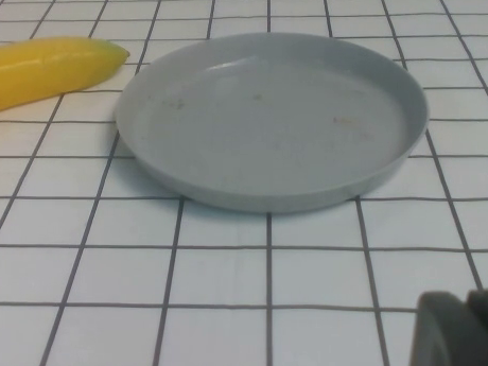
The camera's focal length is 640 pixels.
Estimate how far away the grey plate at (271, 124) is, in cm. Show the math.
Real span ~ 18.9 cm
Edges: (116, 123), (427, 123)
Span in the image = 427 - 116 = 311 px
Depth = focal length * real span / span in the image = 640 * 18.9 / 311 = 38.9 cm
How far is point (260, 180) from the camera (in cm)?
37.0
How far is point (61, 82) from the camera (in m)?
0.447
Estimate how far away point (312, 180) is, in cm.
36.9
